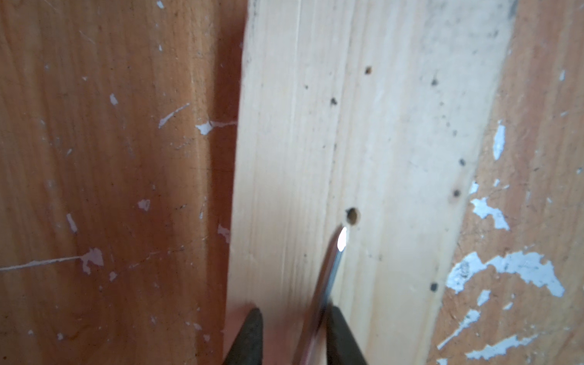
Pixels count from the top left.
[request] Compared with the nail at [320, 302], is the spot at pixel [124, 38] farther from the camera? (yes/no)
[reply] Yes
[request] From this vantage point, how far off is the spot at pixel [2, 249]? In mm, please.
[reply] 148 millimeters
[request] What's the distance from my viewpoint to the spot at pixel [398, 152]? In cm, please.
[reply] 8.3 centimeters
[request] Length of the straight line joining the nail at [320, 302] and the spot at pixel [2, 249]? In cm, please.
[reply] 18.0 centimeters
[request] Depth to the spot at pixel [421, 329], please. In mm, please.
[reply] 97 millimeters
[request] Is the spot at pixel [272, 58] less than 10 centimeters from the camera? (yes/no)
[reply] Yes
